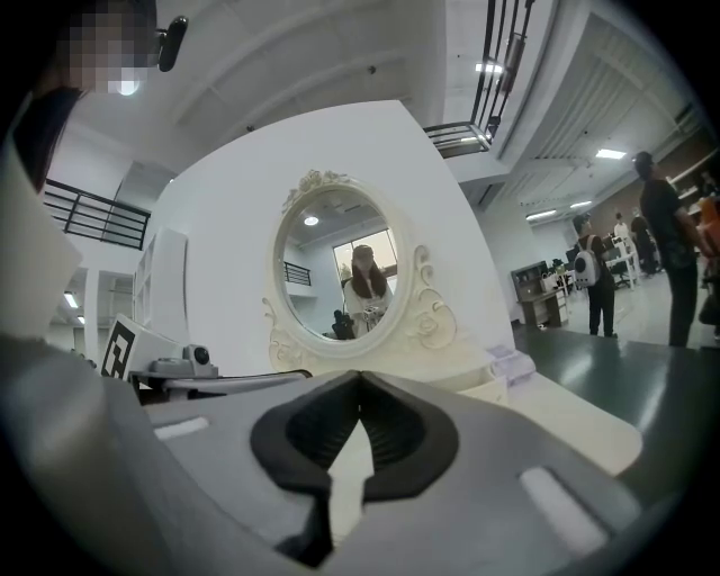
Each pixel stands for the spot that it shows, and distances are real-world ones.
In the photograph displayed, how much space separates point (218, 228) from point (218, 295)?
41.4 centimetres

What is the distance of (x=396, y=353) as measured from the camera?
0.485m

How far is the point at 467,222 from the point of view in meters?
0.496

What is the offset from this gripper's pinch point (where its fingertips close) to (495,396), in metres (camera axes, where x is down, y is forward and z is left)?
(0.150, 0.131, -0.261)

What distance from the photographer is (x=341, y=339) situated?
1.847ft

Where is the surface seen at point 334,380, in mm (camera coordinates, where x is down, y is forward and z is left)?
(57, 97, 16)

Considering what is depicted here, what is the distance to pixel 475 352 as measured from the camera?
0.381 metres

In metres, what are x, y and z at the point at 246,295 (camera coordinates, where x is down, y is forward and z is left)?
(0.028, 0.667, 0.502)

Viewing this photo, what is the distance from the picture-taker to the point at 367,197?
21.85 inches

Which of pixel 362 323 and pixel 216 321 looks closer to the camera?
pixel 362 323

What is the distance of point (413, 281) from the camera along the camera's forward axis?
484 mm

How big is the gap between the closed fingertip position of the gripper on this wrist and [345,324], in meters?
0.473

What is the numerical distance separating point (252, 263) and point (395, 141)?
0.819 m

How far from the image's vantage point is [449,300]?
0.476 m

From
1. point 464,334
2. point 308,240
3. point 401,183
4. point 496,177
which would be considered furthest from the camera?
point 496,177

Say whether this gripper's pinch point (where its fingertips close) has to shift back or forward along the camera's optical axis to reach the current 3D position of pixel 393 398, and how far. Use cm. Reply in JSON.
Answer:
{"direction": "back", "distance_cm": 3.2}

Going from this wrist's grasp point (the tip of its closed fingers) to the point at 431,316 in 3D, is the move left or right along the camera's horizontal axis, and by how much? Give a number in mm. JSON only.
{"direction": "right", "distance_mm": 209}

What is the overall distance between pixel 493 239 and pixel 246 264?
407.7 cm

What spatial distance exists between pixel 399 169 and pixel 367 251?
0.347 metres

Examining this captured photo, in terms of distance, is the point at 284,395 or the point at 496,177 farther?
the point at 496,177

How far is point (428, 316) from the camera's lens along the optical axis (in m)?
0.455

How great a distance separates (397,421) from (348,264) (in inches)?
22.09

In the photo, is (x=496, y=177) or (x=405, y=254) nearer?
(x=405, y=254)

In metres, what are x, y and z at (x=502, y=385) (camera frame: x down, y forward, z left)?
(0.184, 0.241, -0.270)

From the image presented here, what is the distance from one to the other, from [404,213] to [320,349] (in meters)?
0.535

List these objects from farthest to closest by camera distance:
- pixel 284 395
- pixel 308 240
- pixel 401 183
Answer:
pixel 308 240 > pixel 401 183 > pixel 284 395

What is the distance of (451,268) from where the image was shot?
488 mm
